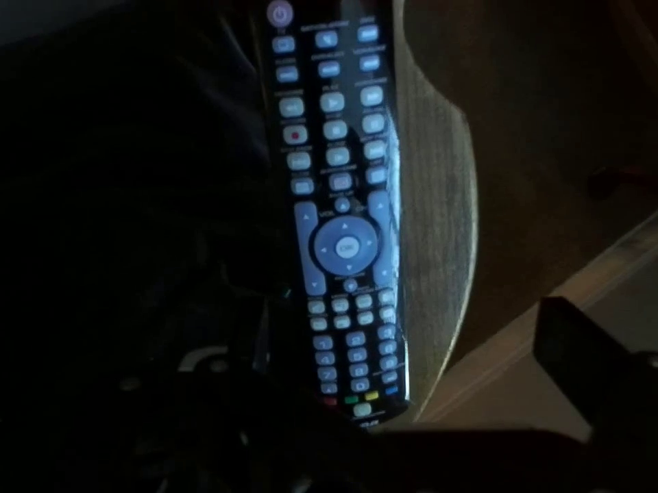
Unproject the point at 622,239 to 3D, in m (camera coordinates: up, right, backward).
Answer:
(0.013, 0.546, -0.960)

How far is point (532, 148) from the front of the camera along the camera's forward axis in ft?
2.99

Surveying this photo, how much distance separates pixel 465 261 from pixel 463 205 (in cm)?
3.0

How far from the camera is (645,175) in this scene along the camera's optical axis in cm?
79.4

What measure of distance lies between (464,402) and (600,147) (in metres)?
0.52

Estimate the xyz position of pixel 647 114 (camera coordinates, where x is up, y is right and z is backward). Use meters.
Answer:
(0.233, 0.560, -0.912)

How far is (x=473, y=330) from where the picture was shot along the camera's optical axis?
3.245 feet

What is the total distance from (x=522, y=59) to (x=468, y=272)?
752mm

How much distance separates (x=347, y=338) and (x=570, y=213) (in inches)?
33.51

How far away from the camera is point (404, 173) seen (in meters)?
0.22

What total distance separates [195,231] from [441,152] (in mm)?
126

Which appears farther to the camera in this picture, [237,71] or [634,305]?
[634,305]

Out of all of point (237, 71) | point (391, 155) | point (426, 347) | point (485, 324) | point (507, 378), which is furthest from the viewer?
point (485, 324)

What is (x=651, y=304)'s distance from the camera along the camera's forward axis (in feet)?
2.66

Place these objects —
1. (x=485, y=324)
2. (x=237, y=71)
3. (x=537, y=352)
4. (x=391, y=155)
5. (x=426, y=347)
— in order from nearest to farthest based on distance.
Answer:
1. (x=537, y=352)
2. (x=391, y=155)
3. (x=426, y=347)
4. (x=237, y=71)
5. (x=485, y=324)

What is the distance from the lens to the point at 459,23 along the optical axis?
0.85 m

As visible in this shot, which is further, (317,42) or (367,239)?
(367,239)

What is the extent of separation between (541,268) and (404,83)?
33.55 inches

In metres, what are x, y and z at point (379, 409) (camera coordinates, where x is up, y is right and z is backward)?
(-0.078, 0.024, -0.241)

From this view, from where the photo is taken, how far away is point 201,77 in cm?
29.0

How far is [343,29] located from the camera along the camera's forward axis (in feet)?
0.55

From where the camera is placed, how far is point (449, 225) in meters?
0.24

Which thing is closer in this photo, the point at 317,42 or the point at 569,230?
the point at 317,42
